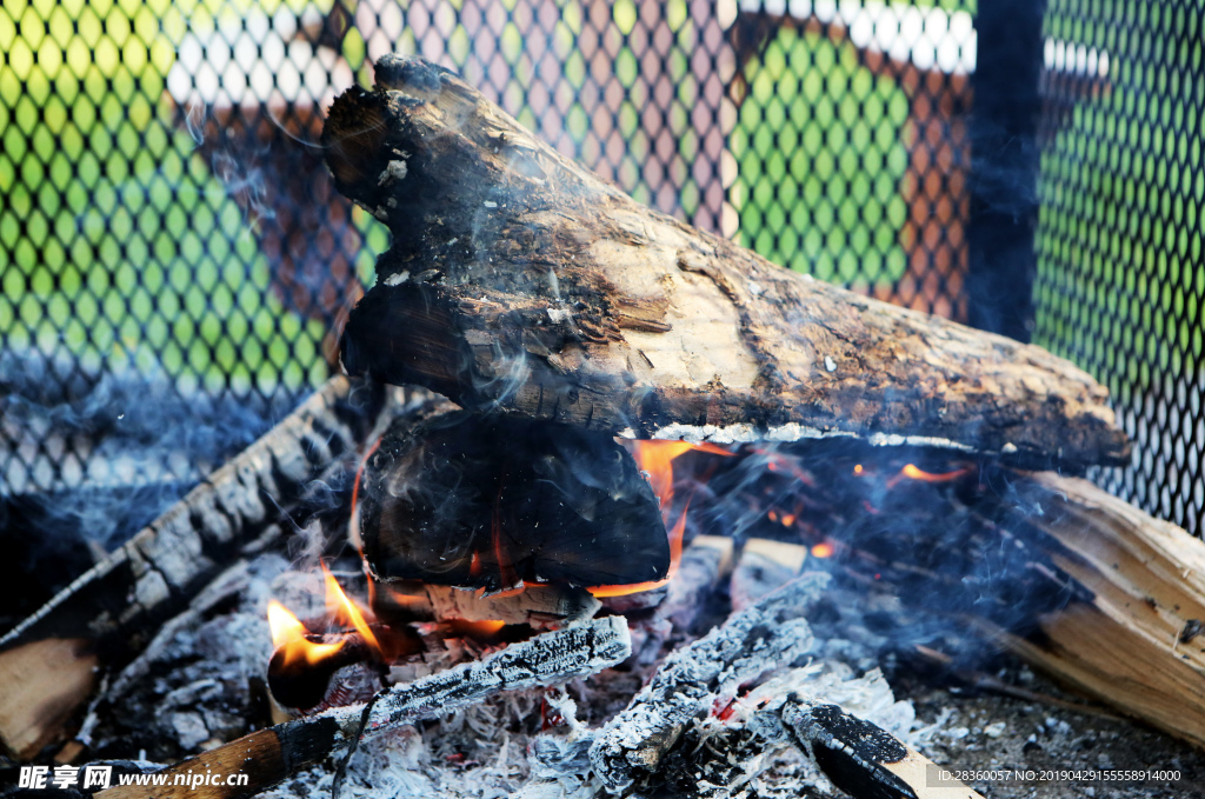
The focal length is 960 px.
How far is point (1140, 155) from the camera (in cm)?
62.7
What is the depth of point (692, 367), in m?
0.400
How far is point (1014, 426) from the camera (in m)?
0.482
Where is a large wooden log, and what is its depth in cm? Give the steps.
Location: (648, 303)
Edge pixels: (330, 164), (1124, 459)
Span in the image = √((1124 − 330)² + (459 − 164)²) = 847 px
True span ≈ 36.7 cm
Depth = focal length × true span / span in the image = 960 × 36.7 / 847 = 41.6 cm
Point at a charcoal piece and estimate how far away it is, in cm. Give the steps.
Location: (507, 506)
Edge pixels: (363, 494), (661, 523)
Span in the image = √((661 − 363)² + (523 − 494)²) = 299 px
True span ≈ 13.5 cm
Depth = focal length × true span / span in the image = 960 × 13.5 / 299 = 43.3 cm
